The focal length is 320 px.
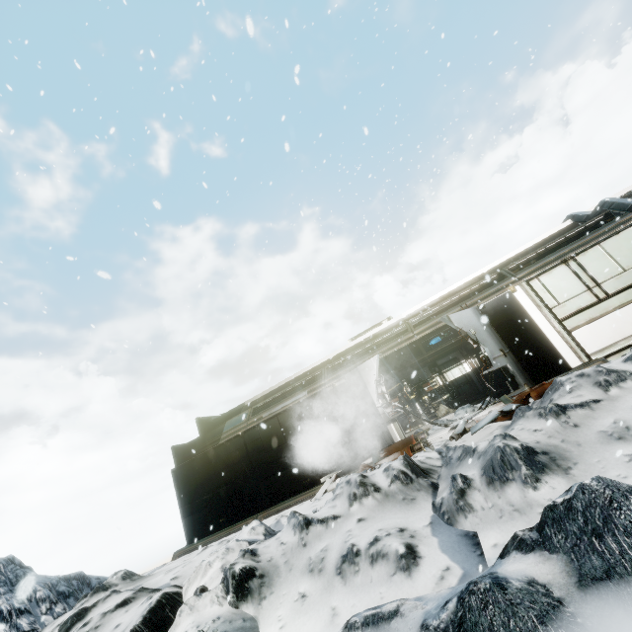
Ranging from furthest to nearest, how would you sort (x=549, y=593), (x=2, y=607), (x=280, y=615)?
(x=2, y=607) > (x=280, y=615) > (x=549, y=593)

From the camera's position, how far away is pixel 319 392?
1100 centimetres

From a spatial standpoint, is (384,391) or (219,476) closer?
(384,391)

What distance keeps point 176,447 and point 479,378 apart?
14962mm

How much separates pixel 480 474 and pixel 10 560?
1507 centimetres

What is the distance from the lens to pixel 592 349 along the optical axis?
8.41 meters

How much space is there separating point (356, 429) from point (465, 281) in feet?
24.5

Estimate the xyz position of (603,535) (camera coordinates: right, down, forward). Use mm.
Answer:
(2571, 1962, 2822)

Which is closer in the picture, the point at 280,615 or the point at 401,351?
the point at 280,615

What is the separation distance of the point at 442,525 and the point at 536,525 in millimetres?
1498

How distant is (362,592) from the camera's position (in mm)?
4125

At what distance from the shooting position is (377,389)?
33.2 feet

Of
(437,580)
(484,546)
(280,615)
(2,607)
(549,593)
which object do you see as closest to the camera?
(549,593)

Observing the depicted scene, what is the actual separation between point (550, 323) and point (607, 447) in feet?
18.4

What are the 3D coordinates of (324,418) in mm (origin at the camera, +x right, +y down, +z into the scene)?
(285, 3469, 10727)

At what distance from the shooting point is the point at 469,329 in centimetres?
920

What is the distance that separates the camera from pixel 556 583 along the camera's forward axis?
2.77 meters

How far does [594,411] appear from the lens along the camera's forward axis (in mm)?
5086

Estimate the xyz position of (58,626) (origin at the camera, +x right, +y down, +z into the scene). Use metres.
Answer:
(-6.44, 7.77, 7.91)

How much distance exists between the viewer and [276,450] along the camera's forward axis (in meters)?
11.1

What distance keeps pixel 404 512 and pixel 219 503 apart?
864 centimetres

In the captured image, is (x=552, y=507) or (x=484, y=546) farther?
(x=484, y=546)

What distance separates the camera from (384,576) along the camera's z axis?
164 inches
